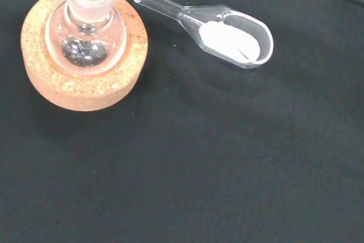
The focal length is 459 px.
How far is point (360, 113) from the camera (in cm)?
34.7
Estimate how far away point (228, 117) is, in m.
0.323
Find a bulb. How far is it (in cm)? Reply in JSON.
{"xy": [84, 50], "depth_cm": 27.9}
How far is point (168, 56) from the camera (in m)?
0.330
